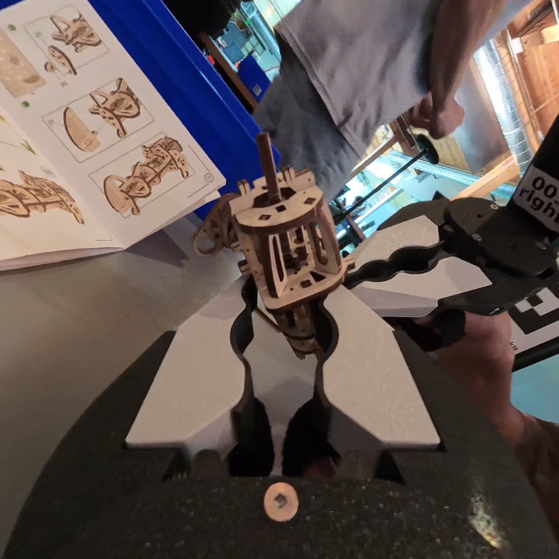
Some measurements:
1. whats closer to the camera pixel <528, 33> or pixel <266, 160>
Pixel <266, 160>.
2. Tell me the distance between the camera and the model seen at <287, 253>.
Approx. 4.5in.
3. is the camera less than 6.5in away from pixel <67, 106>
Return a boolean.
False
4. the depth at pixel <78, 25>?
Approx. 8.4in.
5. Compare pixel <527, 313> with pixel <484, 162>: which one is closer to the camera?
Pixel <527, 313>.
